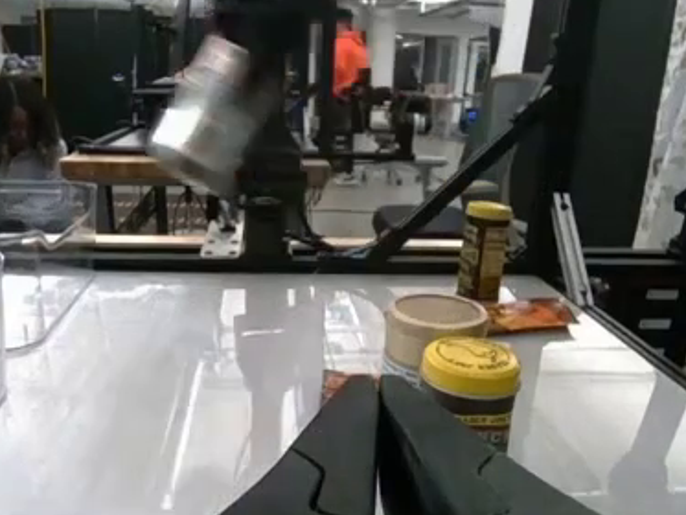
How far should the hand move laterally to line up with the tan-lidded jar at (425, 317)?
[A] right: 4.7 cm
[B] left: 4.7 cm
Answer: A
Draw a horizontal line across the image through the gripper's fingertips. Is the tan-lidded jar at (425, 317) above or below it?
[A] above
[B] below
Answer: A
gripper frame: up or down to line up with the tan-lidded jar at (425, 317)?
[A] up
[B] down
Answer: B
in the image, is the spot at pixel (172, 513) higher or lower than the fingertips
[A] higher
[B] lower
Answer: B
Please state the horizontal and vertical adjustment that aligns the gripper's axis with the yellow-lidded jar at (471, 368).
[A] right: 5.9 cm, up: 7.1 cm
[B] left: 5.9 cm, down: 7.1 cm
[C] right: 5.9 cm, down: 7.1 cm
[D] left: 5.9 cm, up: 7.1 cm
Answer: C
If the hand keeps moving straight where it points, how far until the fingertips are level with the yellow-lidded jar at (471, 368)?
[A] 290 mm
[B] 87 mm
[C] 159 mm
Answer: C
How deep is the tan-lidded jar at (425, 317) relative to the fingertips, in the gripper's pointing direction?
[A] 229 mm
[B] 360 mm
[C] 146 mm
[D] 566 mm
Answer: A
